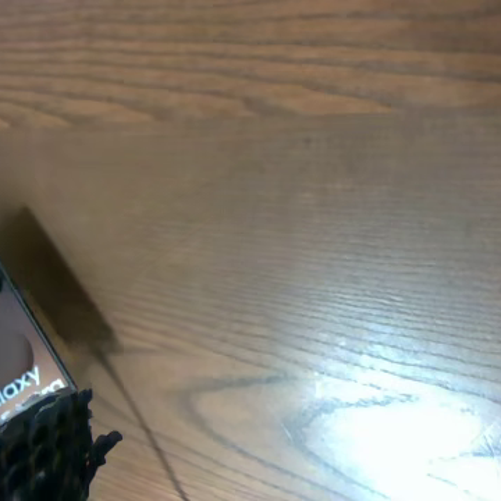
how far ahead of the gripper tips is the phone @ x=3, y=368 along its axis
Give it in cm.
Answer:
20.1 cm from the fingertips.
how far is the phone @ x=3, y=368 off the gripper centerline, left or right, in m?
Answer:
Probably 0.227 m left.
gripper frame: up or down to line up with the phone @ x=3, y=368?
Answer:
Move the gripper down.
